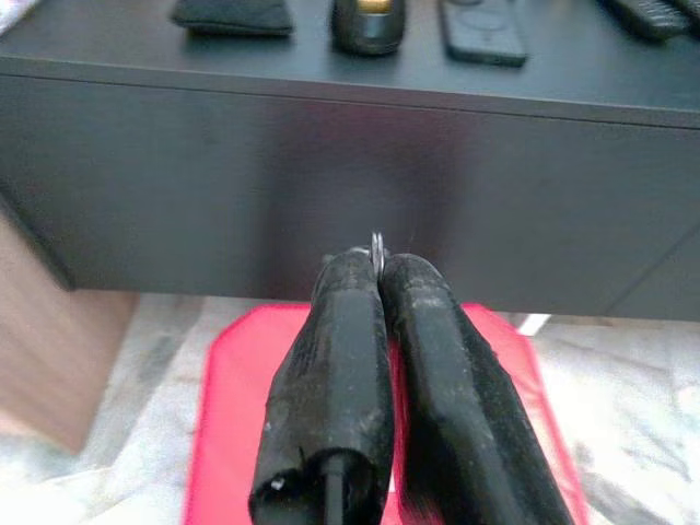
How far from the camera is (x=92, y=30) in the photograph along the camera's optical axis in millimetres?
385

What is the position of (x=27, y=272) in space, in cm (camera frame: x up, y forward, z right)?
(-1.7, 54.1, -39.5)

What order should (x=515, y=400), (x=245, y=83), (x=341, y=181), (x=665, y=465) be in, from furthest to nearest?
1. (x=665, y=465)
2. (x=341, y=181)
3. (x=245, y=83)
4. (x=515, y=400)

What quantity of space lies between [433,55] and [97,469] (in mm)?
747

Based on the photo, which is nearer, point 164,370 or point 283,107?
point 283,107

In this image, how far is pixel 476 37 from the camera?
408 mm

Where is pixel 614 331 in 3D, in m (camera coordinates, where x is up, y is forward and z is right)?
(-0.153, 0.915, 0.554)

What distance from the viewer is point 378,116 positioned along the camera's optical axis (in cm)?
38.9

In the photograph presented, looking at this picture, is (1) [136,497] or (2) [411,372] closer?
(2) [411,372]

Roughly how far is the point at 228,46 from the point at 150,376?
1.996ft

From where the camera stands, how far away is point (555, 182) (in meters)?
0.447

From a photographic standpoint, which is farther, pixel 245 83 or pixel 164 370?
pixel 164 370

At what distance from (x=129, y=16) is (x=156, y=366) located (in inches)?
23.07

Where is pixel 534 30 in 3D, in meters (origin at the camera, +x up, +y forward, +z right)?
(0.235, 0.451, 0.191)

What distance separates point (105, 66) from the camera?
1.166ft

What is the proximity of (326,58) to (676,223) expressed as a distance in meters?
0.426

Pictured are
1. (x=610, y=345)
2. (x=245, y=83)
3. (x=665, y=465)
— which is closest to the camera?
(x=245, y=83)

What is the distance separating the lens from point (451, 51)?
0.404m

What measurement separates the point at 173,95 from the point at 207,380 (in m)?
0.237

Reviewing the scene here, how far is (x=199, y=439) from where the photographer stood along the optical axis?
0.300m

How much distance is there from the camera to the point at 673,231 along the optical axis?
505mm

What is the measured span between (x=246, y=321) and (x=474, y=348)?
0.314 meters

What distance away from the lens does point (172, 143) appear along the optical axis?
0.412 metres
